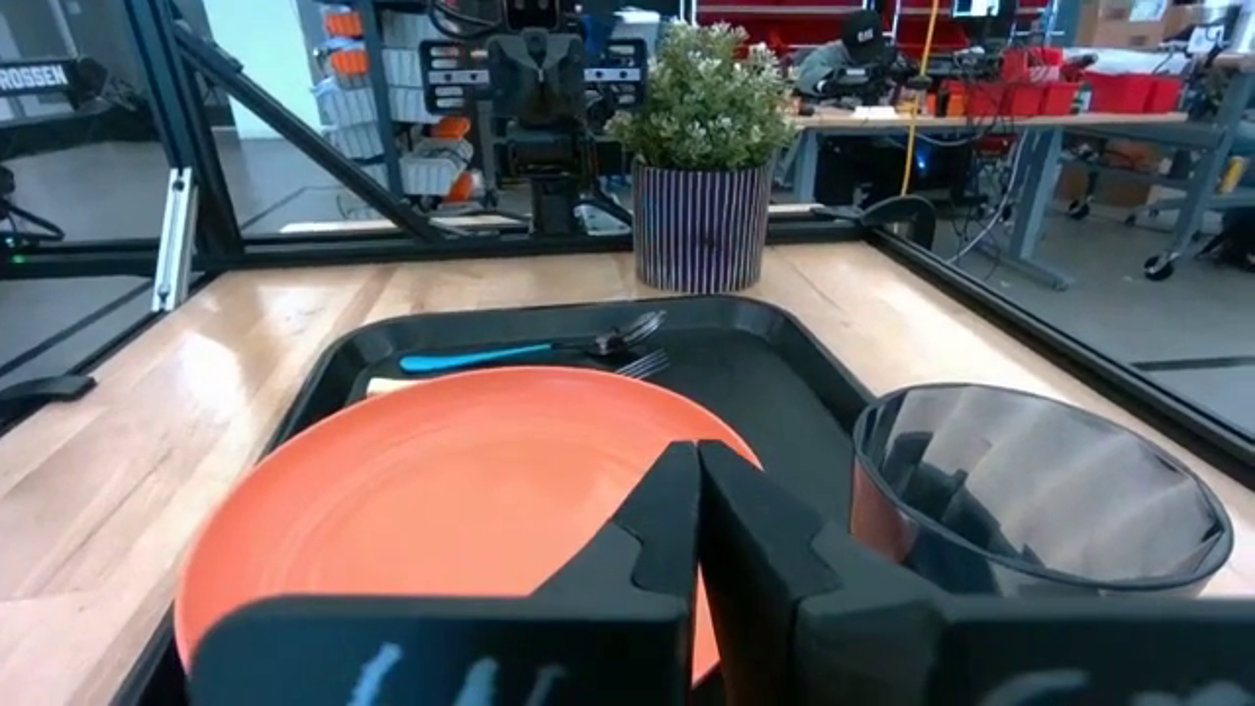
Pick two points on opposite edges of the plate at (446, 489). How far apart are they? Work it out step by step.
Real size: about 25.0 cm
Edge pixels: (194, 545), (736, 434)
Size in the image = sqrt((736 - 194)^2 + (545 - 434)^2) = 553 px
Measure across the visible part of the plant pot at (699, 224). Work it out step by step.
Real size: about 12.0 cm
Edge pixels: (634, 228), (765, 228)
Size in the image = 765 - 634 = 131 px
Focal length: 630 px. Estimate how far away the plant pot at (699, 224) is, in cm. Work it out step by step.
Distance from the camera = focal length * real size / size in the image = 630 * 12.0 / 131 = 57.7 cm
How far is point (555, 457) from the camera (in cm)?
35.0
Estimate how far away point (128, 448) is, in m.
0.376
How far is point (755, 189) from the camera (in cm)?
54.8
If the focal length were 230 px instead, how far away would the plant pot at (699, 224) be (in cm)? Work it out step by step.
Distance from the camera = focal length * real size / size in the image = 230 * 12.0 / 131 = 21.1 cm
